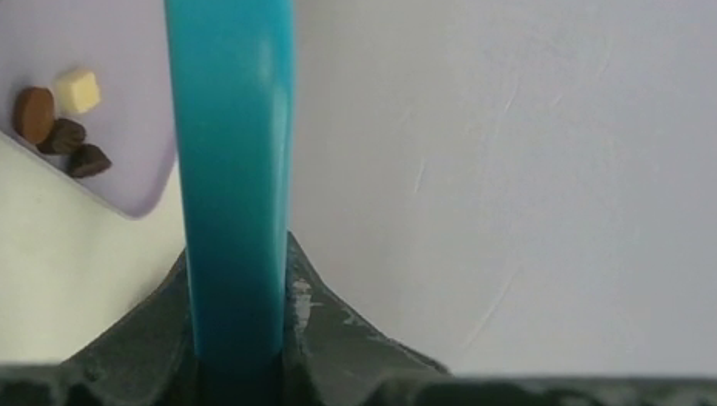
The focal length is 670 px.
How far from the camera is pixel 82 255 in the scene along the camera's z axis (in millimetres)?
481

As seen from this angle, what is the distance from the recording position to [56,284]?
46.0 cm

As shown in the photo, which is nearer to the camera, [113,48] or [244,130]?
[244,130]

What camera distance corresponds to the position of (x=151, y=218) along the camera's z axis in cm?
55.7

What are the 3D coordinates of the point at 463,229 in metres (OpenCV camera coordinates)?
(0.104, 0.026, 0.714)

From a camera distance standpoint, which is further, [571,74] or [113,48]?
[571,74]

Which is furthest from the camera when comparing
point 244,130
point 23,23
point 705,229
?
point 705,229

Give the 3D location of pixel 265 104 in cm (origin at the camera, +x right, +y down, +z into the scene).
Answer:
(-1.0, -1.0, 6.7)

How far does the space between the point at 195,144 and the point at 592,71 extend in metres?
0.684

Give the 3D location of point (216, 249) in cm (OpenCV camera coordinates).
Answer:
(-1.6, 0.5, 7.5)

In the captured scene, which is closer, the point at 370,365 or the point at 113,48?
the point at 370,365

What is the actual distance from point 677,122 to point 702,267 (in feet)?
0.440

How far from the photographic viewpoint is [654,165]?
670 millimetres

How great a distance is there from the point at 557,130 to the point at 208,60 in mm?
670

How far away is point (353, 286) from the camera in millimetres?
740

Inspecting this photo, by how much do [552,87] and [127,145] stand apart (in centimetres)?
43.1

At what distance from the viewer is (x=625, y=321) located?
0.663 m

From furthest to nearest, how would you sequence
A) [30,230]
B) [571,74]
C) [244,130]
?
1. [571,74]
2. [30,230]
3. [244,130]

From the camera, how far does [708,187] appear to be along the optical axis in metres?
0.656

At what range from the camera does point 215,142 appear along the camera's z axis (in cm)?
6.8

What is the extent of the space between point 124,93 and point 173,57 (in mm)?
460

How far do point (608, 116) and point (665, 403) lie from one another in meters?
0.694

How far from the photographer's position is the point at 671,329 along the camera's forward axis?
0.652m
